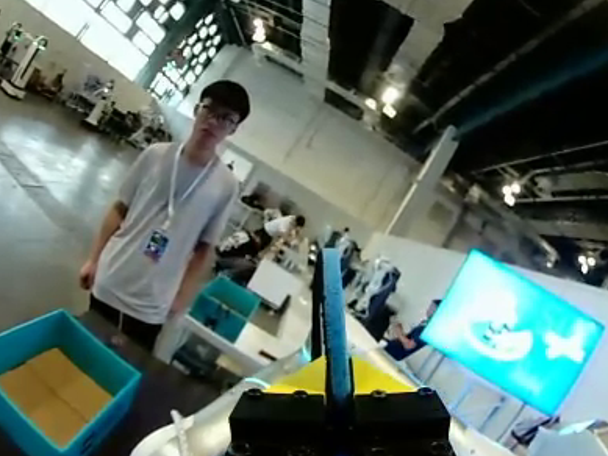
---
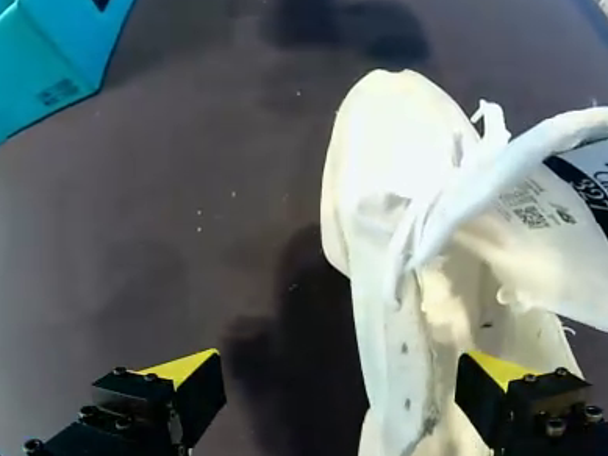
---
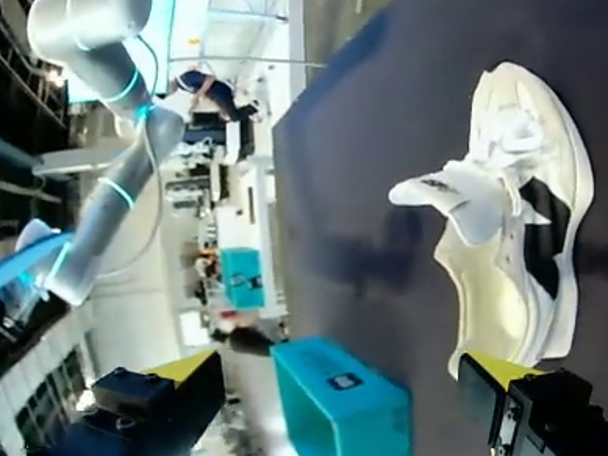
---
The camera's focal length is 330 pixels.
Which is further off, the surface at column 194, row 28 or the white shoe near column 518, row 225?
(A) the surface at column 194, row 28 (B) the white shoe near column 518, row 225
(A)
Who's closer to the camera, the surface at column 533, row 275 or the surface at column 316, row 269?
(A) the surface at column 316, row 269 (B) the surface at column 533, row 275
(B)
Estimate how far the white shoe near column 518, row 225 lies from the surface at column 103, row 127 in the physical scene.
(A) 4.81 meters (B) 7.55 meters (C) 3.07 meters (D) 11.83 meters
(B)
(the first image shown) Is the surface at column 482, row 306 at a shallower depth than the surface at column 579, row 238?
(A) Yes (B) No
(A)
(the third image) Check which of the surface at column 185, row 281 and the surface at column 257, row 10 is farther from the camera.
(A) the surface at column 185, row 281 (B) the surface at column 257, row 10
(A)
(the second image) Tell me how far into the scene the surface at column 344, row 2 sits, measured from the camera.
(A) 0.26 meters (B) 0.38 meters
(A)
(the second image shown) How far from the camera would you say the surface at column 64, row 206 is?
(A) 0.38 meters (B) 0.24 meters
(B)
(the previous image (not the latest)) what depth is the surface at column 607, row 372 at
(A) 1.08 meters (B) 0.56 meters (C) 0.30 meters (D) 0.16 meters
(D)
